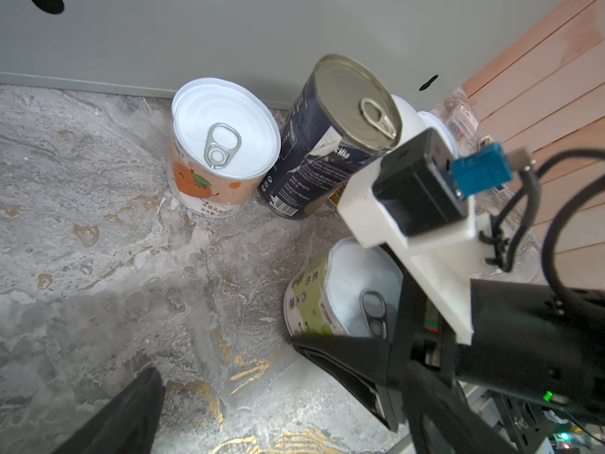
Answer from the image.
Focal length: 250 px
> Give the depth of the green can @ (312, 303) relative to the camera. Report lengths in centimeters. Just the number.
17.1
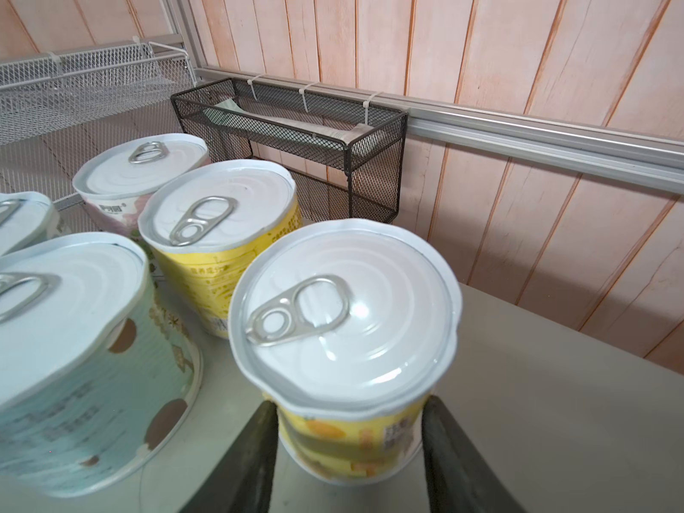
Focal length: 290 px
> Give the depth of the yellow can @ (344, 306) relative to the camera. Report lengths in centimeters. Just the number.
7.5
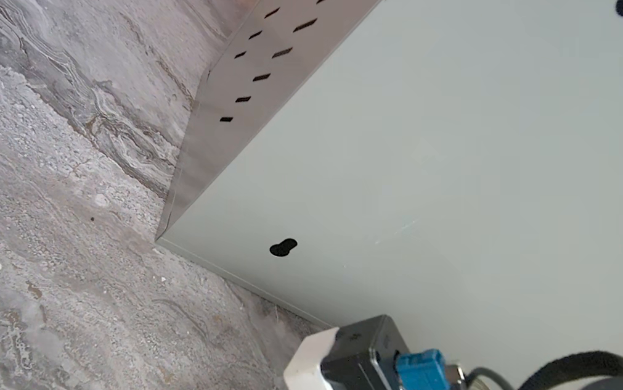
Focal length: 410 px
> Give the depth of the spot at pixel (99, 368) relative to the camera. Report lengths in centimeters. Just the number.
23.0
